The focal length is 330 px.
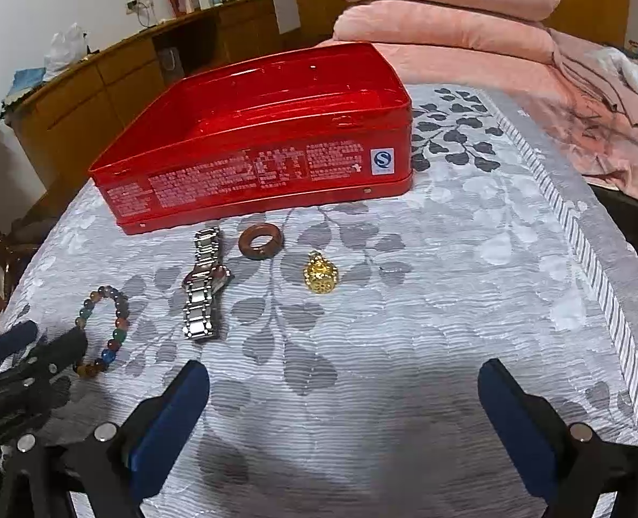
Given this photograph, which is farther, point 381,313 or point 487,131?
point 487,131

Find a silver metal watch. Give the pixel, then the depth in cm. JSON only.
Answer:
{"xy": [204, 287], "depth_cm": 18.2}

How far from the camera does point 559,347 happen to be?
0.131 m

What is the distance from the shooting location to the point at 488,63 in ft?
2.053

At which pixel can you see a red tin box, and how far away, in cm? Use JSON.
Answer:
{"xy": [258, 146], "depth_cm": 19.8}

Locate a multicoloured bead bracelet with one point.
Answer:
(102, 323)

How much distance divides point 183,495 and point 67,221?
0.335 metres

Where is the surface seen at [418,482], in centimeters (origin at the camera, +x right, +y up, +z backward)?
(3.9, -9.1, -10.7)

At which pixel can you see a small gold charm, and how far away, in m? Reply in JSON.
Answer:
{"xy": [321, 272], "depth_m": 0.187}

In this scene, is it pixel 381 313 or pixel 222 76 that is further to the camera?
pixel 222 76

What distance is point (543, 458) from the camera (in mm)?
54

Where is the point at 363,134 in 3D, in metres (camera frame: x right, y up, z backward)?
(0.026, 0.077, -0.192)

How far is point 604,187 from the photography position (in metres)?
0.548

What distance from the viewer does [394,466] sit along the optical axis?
4.48 inches

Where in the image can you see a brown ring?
[260,241]

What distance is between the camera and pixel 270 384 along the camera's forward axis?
0.490 feet

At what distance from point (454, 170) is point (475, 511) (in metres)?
0.231

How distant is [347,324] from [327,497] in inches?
3.38

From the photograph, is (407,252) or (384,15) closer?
(407,252)

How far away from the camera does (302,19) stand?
321.1cm

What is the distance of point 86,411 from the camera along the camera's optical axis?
0.147 meters

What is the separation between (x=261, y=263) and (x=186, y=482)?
0.135 meters
